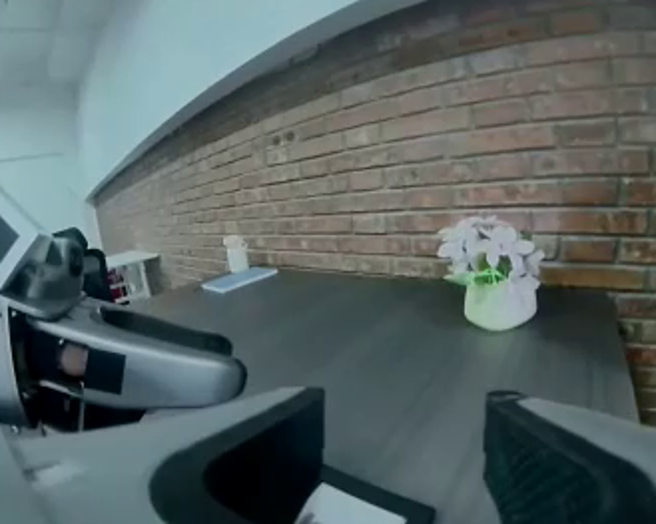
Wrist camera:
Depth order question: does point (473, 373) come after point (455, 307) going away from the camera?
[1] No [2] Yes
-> 1
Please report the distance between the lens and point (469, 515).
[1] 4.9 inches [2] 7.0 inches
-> 2
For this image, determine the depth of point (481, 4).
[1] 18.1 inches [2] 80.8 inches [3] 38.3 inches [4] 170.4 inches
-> 1
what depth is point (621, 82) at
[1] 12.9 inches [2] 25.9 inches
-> 1
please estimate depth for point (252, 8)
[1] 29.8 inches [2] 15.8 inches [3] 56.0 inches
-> 1
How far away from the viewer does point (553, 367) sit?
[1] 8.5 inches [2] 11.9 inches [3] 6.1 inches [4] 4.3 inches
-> 2
